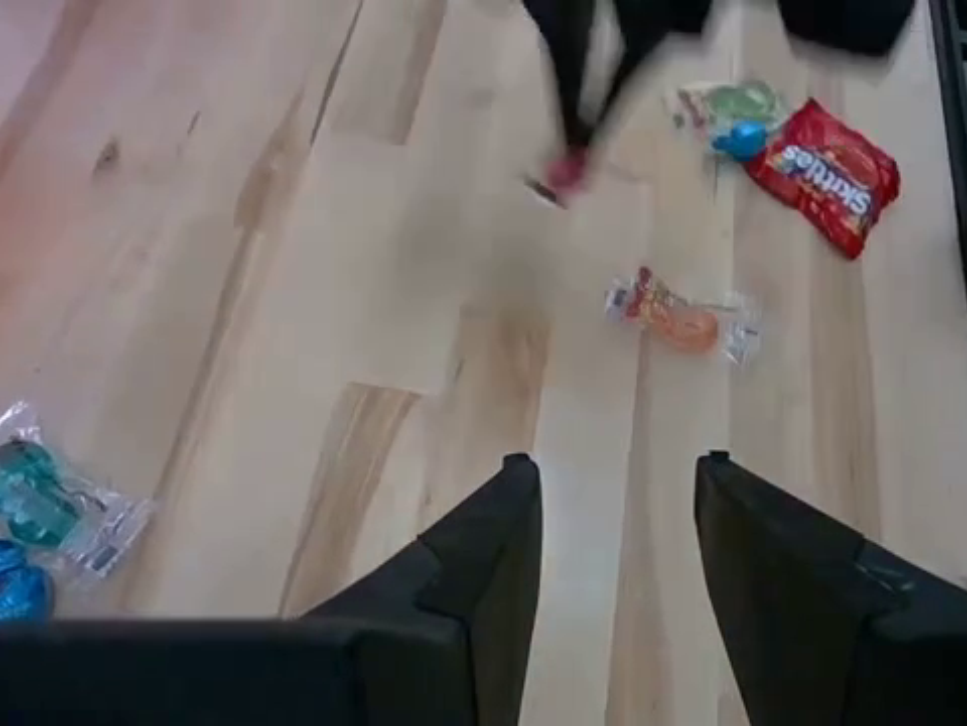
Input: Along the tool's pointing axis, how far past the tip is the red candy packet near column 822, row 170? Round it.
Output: About 28cm.
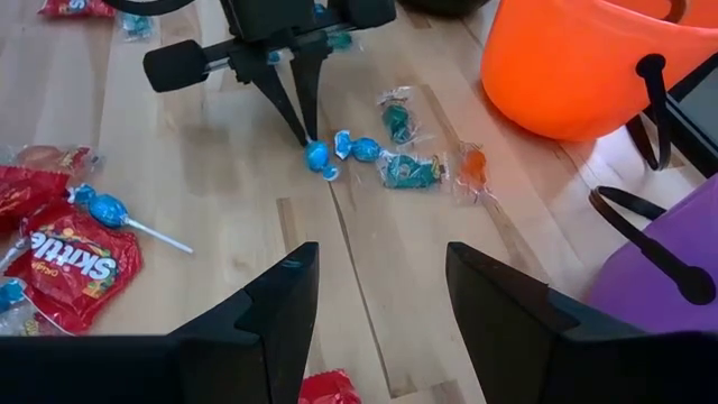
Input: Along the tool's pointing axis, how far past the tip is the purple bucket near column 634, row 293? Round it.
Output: About 7cm.
